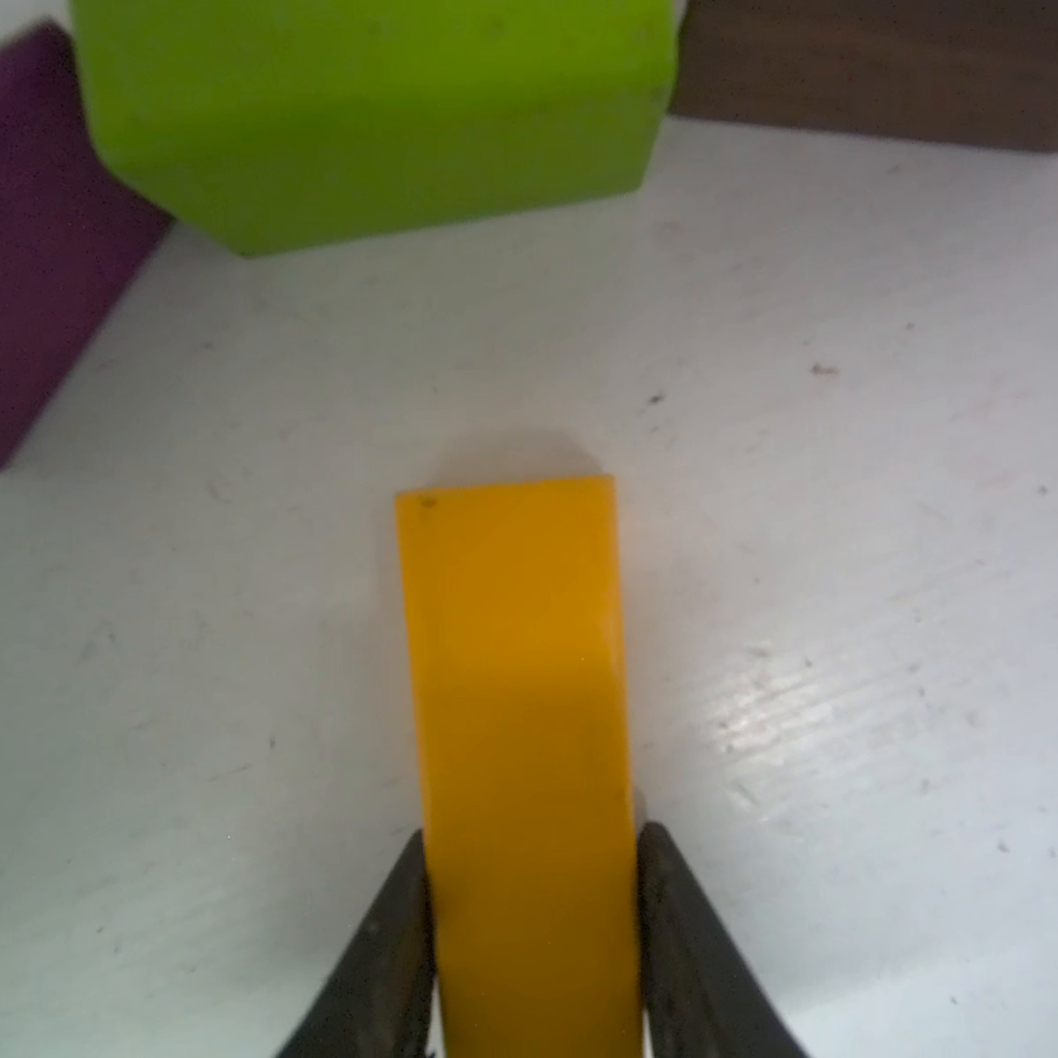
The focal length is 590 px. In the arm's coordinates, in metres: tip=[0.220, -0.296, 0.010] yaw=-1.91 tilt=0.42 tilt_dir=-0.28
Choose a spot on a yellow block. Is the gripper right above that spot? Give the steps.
Yellow block: pixel (522, 698)
Where the gripper would land: (542, 857)
Offset right in the image ≈ -0.003 m
Offset up in the image ≈ 0.030 m
Image right, in the arm's axes = (cos(yaw), sin(yaw)) = (cos(-1.91), sin(-1.91)) = (-0.333, -0.943)
Image up, in the arm's axes = (-sin(yaw), cos(yaw)) = (0.943, -0.333)
Move = offset right × image right + offset up × image up = -0.003 × (-0.333, -0.943) + 0.030 × (0.943, -0.333) = (0.029, -0.007) m
Goal = tip + move = (0.220, -0.296) + (0.029, -0.007) = (0.249, -0.303) m
Distance to move = √(0.029² + (-0.007)²) = 0.030 m
Lined up (within 0.02 m)? 0.030 ≥ 0.02, so no
